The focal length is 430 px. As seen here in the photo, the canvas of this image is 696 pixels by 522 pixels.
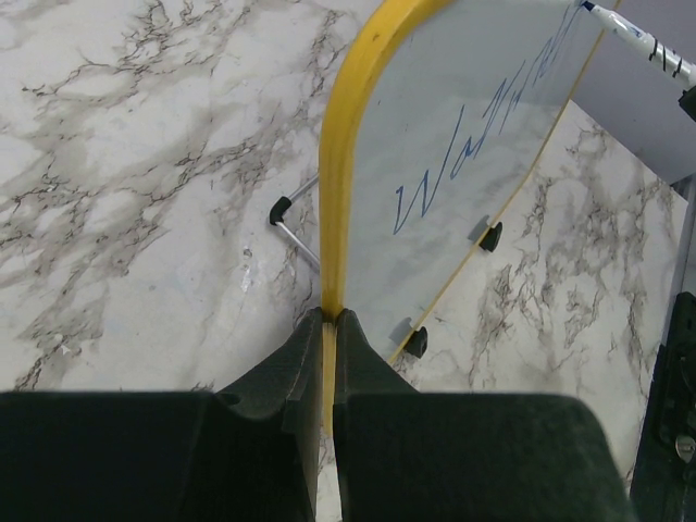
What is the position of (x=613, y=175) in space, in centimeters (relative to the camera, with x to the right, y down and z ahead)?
(34.4, -11.9, 55.3)

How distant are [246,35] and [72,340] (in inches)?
12.38

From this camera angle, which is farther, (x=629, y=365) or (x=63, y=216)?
(x=629, y=365)

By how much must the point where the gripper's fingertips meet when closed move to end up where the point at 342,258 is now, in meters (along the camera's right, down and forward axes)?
(0.004, -0.021, -0.030)

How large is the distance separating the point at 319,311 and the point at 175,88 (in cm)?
31.2

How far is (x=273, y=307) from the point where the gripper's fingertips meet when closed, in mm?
194

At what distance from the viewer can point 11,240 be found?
28.4 cm

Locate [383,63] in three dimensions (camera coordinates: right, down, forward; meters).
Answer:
(0.006, -0.040, 0.083)

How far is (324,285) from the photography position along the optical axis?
131 millimetres

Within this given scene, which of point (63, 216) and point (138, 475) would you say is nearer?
point (138, 475)

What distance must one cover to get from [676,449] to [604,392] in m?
0.098

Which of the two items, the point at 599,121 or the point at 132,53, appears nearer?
the point at 132,53

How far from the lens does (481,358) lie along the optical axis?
15.30 inches

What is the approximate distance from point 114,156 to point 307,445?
12.82 inches

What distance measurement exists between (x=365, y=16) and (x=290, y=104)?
0.554 ft

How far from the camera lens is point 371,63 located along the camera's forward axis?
3.12 inches

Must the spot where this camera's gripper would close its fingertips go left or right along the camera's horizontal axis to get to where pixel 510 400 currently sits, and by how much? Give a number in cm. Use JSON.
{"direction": "right", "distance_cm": 1.9}

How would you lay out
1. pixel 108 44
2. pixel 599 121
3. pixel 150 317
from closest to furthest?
pixel 150 317 < pixel 108 44 < pixel 599 121

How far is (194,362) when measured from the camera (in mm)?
301

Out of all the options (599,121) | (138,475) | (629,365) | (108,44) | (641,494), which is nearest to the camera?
(138,475)

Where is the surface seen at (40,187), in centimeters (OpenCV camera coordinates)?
(-22.2, -5.6, 30.1)

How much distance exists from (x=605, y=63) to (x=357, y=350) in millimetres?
630

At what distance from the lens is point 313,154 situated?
1.292ft

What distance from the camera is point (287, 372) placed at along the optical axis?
0.294ft

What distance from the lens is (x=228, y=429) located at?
0.042 metres

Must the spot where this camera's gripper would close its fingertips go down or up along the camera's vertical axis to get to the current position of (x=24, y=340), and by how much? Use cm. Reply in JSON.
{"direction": "down", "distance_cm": 2.9}

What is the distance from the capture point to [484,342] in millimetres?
395
